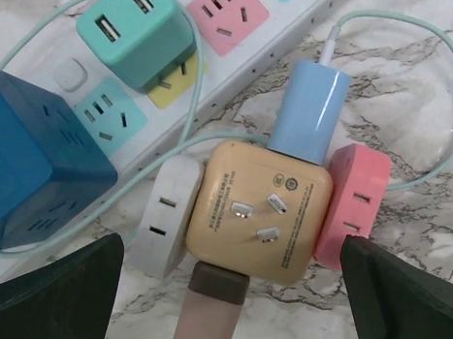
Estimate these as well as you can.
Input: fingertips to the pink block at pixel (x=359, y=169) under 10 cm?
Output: yes
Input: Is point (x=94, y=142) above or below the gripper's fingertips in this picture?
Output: above
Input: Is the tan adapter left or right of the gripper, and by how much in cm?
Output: 1.2 cm right
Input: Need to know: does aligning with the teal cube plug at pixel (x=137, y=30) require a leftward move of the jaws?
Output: yes
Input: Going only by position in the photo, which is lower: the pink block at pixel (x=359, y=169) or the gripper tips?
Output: the gripper tips
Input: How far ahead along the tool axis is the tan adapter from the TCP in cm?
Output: 2.5 cm
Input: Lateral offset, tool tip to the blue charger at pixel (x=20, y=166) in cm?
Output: 8.2 cm left
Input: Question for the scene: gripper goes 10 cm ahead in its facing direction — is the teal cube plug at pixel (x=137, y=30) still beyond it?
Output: no
